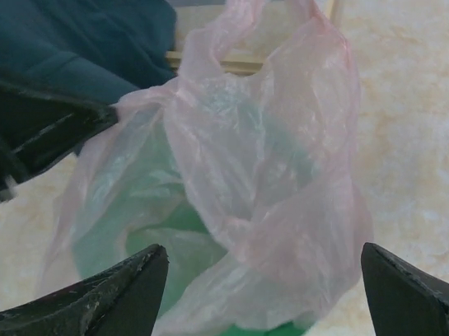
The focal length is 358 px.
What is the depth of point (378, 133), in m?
0.517
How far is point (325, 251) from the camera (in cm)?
22.6
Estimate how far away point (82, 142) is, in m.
0.266
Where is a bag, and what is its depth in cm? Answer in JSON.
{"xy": [278, 165], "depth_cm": 23.4}
